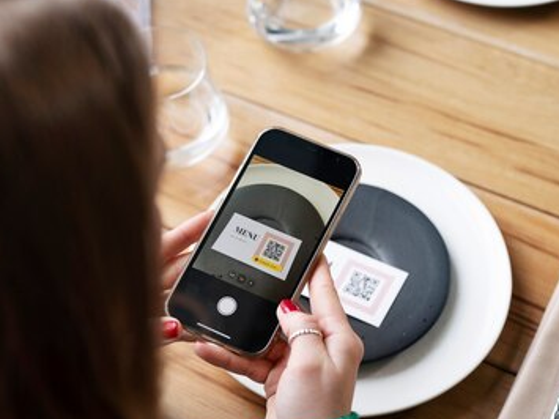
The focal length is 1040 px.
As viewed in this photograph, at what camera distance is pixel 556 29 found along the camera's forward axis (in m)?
1.14

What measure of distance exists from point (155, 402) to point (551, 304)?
0.46 m

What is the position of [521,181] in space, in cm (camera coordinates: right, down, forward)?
(24, -3, 103)

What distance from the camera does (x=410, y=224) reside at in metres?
0.97

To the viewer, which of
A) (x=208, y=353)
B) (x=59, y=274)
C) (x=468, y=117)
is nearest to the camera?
(x=59, y=274)

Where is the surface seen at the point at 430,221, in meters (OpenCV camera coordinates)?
(0.14, 0.01, 0.98)

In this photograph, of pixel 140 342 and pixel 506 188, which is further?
pixel 506 188

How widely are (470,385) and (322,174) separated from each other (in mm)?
224

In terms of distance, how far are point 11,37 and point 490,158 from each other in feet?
2.16

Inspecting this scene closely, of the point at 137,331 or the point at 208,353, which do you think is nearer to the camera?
the point at 137,331

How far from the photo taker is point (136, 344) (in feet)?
1.91

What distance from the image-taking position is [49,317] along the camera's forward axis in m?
0.52

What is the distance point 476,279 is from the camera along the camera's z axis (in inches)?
37.7

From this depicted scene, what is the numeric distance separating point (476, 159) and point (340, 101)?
0.50 feet

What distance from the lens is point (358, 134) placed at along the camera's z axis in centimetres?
107

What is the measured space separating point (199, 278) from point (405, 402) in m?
0.20

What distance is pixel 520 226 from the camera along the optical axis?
1.01 metres

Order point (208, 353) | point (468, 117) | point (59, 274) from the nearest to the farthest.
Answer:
1. point (59, 274)
2. point (208, 353)
3. point (468, 117)

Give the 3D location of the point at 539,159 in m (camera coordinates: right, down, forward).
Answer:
(0.26, -0.05, 1.05)

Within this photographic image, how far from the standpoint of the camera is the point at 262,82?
111 centimetres

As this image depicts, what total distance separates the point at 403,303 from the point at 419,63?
306 mm

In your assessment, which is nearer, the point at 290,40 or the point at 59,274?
the point at 59,274

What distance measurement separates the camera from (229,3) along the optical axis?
1.17 m
